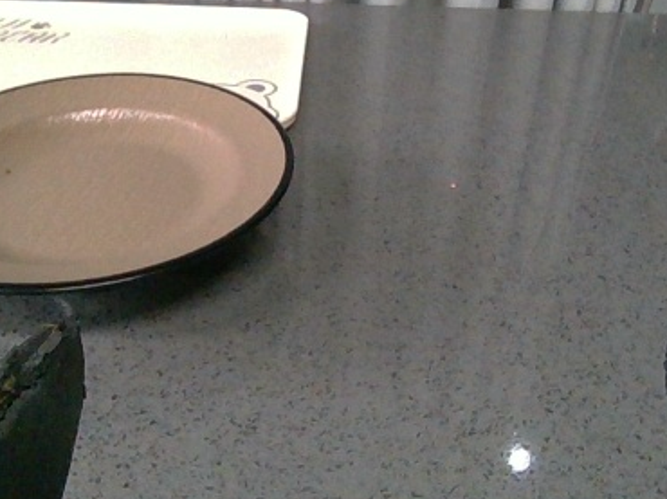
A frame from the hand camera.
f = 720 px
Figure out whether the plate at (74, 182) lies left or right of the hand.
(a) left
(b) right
(a) left
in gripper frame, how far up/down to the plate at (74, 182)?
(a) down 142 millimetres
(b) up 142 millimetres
(a) down 142 millimetres
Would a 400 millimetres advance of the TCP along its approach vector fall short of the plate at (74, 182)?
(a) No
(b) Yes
(a) No
